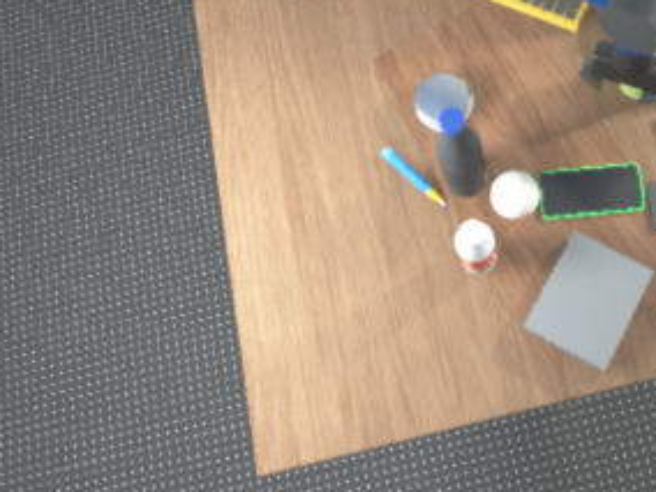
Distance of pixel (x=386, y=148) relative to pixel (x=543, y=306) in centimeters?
distance from pixel (x=543, y=306) to pixel (x=386, y=148) is roughly 32.6 cm
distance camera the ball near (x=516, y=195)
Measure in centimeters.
The camera sees the ball near (x=516, y=195) at a depth of 96.2 cm.
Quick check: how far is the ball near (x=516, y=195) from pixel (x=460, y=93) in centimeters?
The estimated distance from pixel (x=460, y=93) to the ball near (x=516, y=195) is 18.6 cm.
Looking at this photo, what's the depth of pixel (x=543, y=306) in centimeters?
The range from the camera to pixel (x=543, y=306) is 95.6 cm.
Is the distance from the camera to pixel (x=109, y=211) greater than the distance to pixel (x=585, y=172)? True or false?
True
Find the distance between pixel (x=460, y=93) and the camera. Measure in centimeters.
From the lens, pixel (x=460, y=93) is about 104.5 cm away.
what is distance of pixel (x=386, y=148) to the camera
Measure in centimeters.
The photo places pixel (x=386, y=148) at a depth of 108.0 cm.
